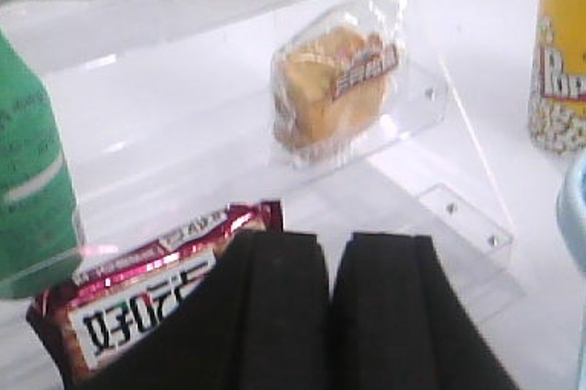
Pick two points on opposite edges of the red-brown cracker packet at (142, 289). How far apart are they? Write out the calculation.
True size ≈ 14.2 cm
Opposite edges: (44, 347), (280, 211)
Apparent size = sqrt((280 - 44)^2 + (347 - 211)^2) = 272 px
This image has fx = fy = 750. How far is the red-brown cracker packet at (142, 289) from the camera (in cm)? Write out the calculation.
Distance = focal length * true size / apparent size = 750 * 14.2 / 272 = 39.2 cm
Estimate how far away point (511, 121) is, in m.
0.720
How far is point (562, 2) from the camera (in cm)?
58.4
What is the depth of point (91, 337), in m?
0.381
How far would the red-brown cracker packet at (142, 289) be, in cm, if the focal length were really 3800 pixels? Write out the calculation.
Distance = focal length * true size / apparent size = 3800 * 14.2 / 272 = 198.4 cm
